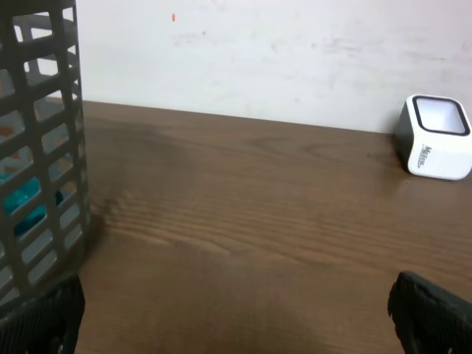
In the tool frame, where vertically is the grey slatted basket at x=1, y=114 compared with the gripper's line of pointing? A rough figure will do. -> That's 3 cm up, gripper frame.
Relative to the gripper, how far over to the left or right is the grey slatted basket at x=1, y=114? A rough figure will do. -> Roughly 12 cm to the left for the grey slatted basket at x=1, y=114.
How far does the arm still need to advance before the fingertips are even with the grey slatted basket at x=1, y=114? A rough figure will do. -> Approx. 9 cm.
